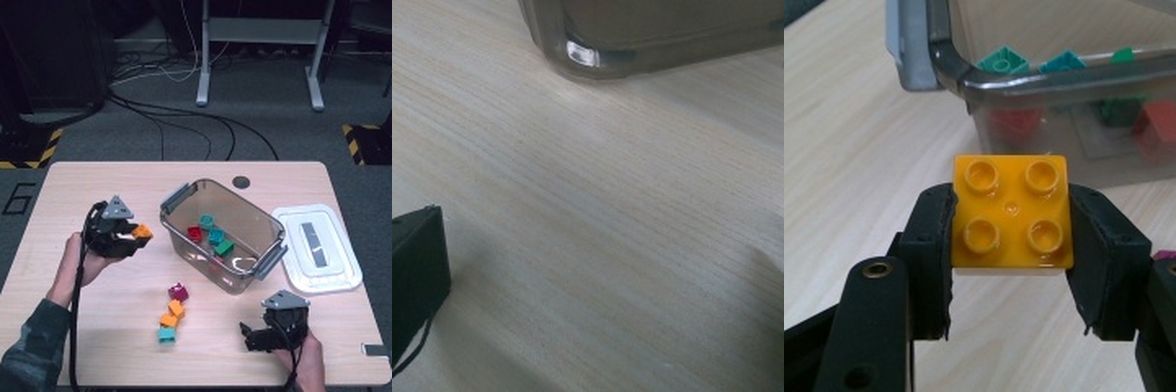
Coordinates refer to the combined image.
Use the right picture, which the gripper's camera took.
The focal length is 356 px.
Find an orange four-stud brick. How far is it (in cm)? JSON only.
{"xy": [1011, 214], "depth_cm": 9.5}
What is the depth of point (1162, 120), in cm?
16.9
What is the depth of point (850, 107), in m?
0.309
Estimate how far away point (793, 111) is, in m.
0.312
